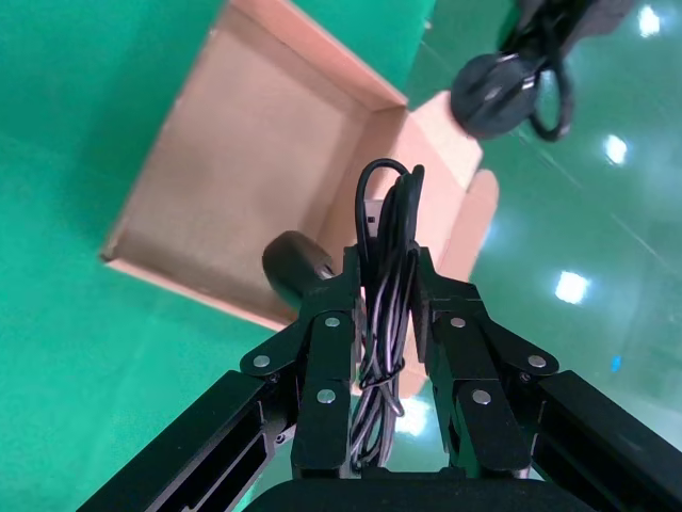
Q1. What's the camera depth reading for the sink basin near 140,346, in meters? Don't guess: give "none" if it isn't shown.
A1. none

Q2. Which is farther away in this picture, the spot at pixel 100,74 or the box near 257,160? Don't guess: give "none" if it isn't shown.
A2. the box near 257,160

